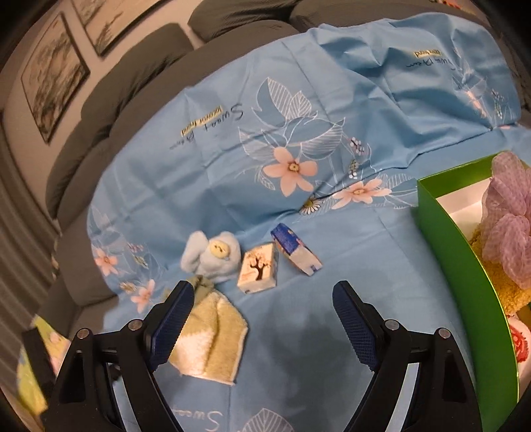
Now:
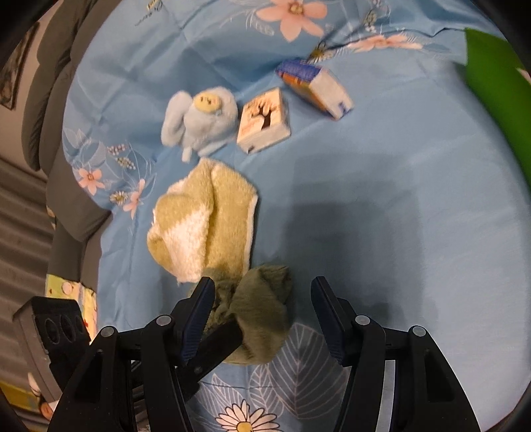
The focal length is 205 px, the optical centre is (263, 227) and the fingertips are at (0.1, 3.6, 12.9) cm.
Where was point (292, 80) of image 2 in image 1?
[280, 247]
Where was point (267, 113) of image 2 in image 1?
[261, 266]
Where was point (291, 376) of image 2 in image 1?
out of view
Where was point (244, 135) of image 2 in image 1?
[243, 281]
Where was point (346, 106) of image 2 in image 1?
[316, 267]
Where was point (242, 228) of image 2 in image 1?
[234, 347]
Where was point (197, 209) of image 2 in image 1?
[205, 330]
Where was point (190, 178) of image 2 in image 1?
[201, 305]
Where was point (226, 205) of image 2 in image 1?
[225, 330]
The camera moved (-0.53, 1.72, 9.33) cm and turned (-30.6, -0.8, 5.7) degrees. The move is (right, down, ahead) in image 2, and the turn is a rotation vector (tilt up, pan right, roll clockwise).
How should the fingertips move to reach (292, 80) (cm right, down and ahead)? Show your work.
Same point in image 1: (280, 247)
Lens distortion: too large to triangulate
Estimated depth: about 14.9 cm
Right of the camera: about 2.6 cm
Down from the camera: about -13.2 cm
Offset = (right, down, depth) - fingertips = (2.6, -13.2, 14.9) - (0.1, 3.6, 12.9) = (2.5, -16.8, 2.0) cm
Between the fingers? no
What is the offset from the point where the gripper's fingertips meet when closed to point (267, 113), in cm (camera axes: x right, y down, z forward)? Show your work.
Same point in image 1: (261, 266)
Lens distortion: too large to triangulate
Estimated depth: about 18.6 cm
Right of the camera: about 0.4 cm
Down from the camera: about -11.6 cm
Offset = (right, down, depth) - fingertips = (0.4, -11.6, 18.6) - (0.1, 3.6, 12.9) = (0.3, -15.2, 5.7) cm
Between the fingers? no
